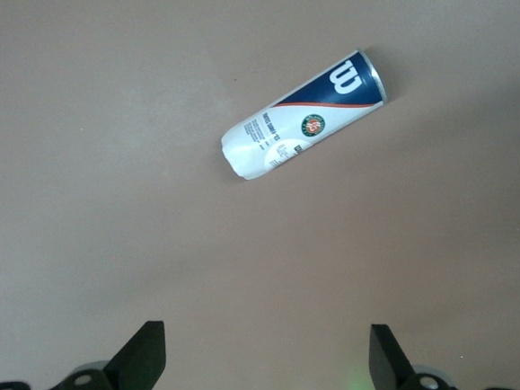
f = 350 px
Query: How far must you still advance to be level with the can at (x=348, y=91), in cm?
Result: 26.2
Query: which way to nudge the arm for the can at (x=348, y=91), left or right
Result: right
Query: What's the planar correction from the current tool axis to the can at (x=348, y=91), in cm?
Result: 7.8 right, 18.3 up
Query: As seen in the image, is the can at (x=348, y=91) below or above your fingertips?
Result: above
